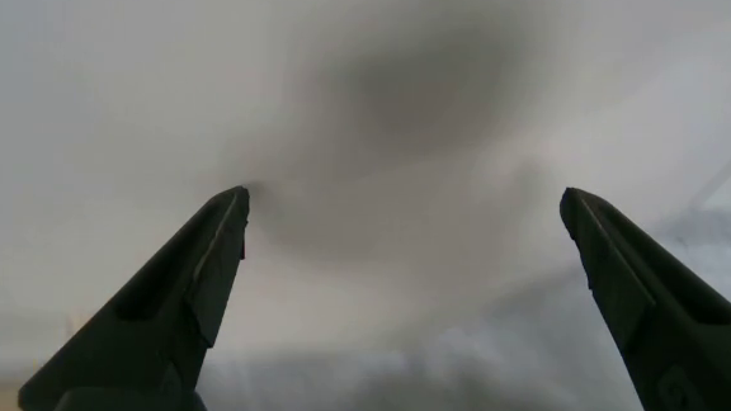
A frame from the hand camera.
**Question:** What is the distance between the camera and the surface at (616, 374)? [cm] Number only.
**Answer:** 56.3

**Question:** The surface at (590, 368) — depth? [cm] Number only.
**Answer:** 58.0

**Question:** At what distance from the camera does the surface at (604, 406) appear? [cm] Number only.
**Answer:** 56.1

